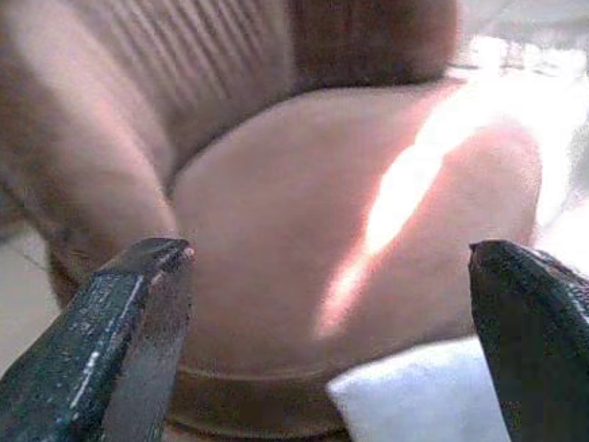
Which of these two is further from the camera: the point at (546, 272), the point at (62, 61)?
the point at (62, 61)
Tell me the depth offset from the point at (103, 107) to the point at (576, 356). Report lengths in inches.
approx. -23.5 inches
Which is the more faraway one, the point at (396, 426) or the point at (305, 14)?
the point at (305, 14)
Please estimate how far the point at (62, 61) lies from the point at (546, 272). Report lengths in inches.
approx. 26.9 inches
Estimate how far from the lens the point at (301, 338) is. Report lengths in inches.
approx. 24.5 inches
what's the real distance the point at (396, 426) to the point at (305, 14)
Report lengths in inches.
approx. 28.5 inches
